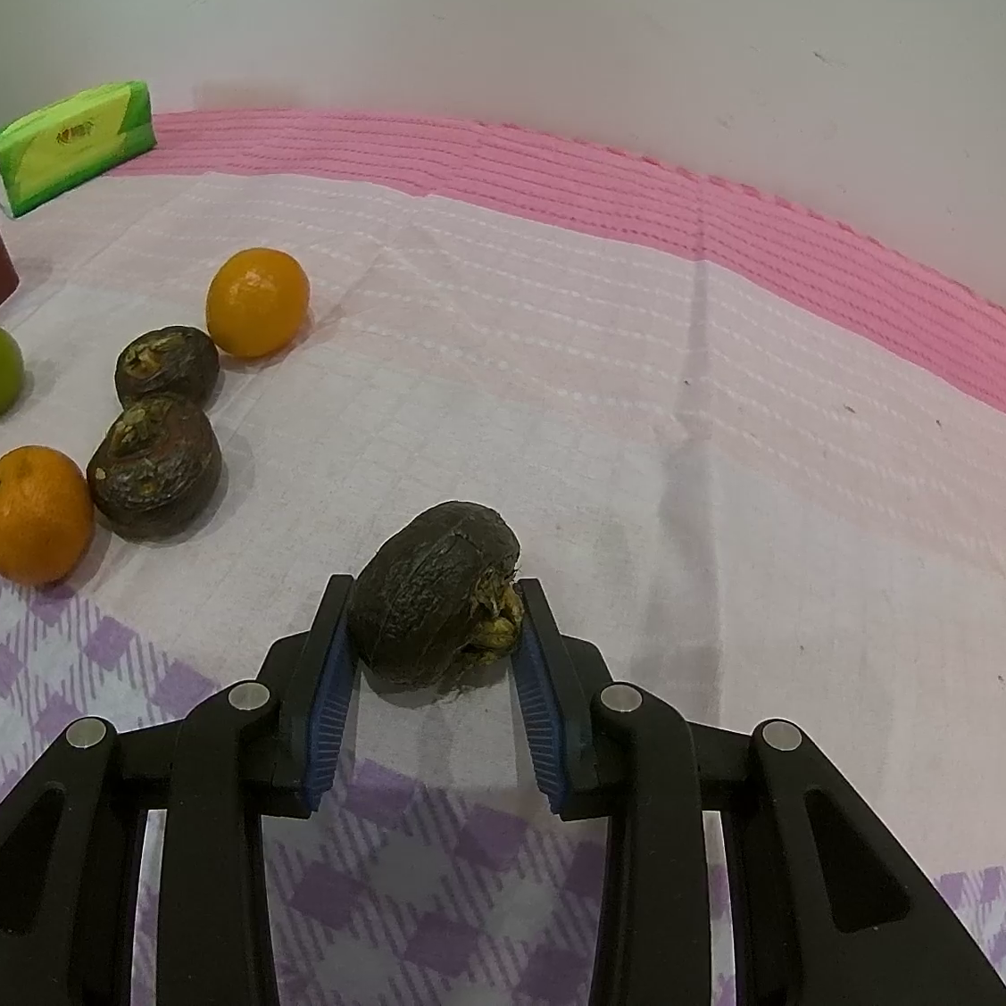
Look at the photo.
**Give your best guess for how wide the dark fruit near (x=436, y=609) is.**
3.4 centimetres

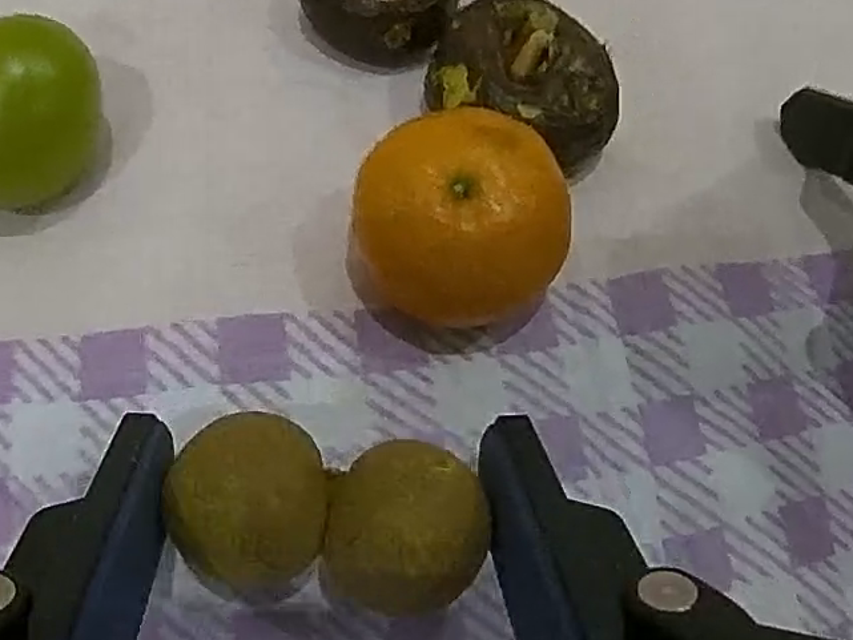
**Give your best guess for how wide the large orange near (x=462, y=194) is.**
3.7 centimetres

